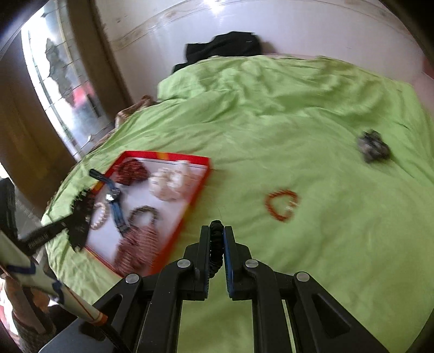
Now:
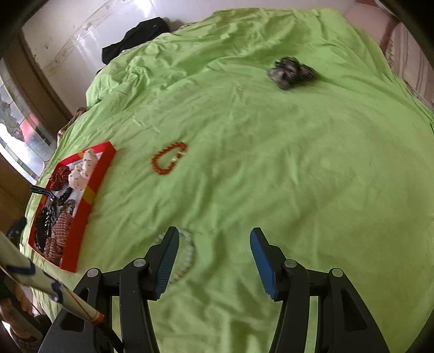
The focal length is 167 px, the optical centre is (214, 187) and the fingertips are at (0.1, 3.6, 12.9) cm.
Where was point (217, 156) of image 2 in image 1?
[328, 220]
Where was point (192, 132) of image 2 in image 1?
[301, 183]
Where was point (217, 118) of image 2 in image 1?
[322, 177]
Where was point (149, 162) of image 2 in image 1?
[262, 201]
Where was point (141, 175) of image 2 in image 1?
[255, 212]
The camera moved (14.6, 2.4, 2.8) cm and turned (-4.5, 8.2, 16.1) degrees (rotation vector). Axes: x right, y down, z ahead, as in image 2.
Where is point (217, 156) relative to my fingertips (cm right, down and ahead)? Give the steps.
Match in image 1: (328, 220)
Lens distortion: too large to triangulate
Depth ≈ 21.4 cm
Right of the camera ≈ 0.5 cm
Down from the camera ≈ -4.1 cm
From the fingertips = (right, down, depth) - fingertips = (0.5, -4.1, 21.4) - (0.1, 3.6, 12.9) = (0.4, -7.7, 8.5) cm
Would closing now pinch that exact spot? no
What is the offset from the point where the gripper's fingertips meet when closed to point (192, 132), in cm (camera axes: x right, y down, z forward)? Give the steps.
Match in image 1: (301, 183)
Lens distortion: too large to triangulate
Depth ≈ 25.9 cm
Right of the camera ≈ -3.4 cm
Down from the camera ≈ -9.0 cm
From the fingertips = (right, down, depth) - fingertips = (-3.4, -9.0, 25.9) - (0.1, 3.6, 12.9) = (-3.5, -12.6, 13.0) cm
Would closing now pinch that exact spot? no
